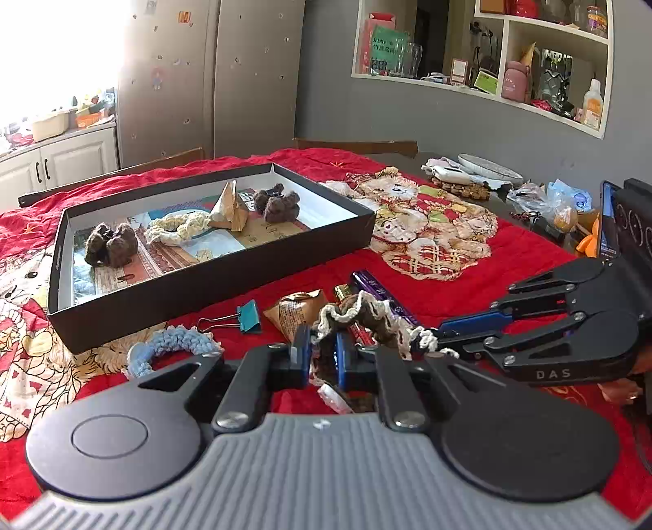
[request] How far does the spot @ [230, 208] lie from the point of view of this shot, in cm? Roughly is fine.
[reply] 31
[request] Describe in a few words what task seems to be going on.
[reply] Sorting small items into a box
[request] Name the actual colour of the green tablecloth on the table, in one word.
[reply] Red
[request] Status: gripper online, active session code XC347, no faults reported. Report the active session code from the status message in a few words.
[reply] XC347
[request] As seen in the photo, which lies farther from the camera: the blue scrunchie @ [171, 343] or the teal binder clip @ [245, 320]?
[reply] teal binder clip
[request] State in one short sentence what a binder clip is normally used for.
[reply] It holds sheets of paper together.
